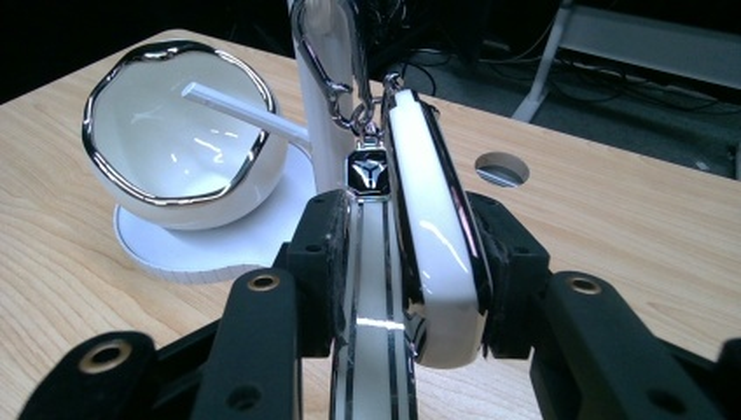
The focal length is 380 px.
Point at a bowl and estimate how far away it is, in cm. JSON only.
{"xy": [189, 165], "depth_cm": 31.0}
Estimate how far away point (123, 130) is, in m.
0.274
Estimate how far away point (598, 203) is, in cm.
32.2
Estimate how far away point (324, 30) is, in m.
0.126
